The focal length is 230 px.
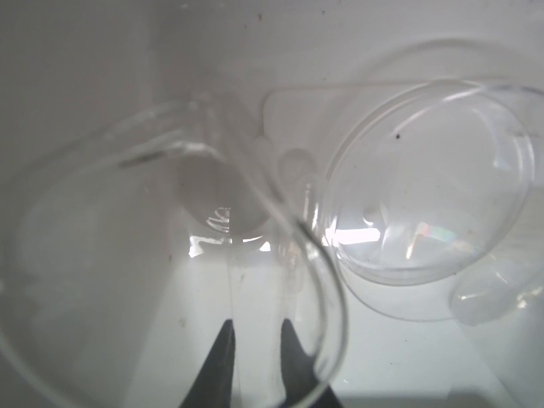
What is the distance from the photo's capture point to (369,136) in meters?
0.096

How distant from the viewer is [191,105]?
0.294ft

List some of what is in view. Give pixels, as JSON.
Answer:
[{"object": "clear flask", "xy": [74, 247]}]

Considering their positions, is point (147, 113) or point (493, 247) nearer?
point (147, 113)

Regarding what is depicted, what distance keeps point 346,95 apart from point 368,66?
1.1 centimetres

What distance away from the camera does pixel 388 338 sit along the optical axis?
0.139 m

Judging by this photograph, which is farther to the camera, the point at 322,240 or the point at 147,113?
the point at 322,240

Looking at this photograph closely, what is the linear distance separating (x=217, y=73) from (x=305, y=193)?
0.058m

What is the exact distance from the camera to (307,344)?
0.139 meters

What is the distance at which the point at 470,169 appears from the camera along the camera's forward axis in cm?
10.3

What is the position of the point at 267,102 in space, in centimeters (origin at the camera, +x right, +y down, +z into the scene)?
(-0.2, -3.7, 9.0)

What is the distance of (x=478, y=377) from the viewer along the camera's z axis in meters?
0.155

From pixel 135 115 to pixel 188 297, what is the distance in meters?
0.088

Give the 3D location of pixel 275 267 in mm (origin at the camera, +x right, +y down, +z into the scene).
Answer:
(1, 30, 118)

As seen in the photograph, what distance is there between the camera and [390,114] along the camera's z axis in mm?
93

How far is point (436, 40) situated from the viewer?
0.279 ft

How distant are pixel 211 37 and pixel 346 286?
12.3cm
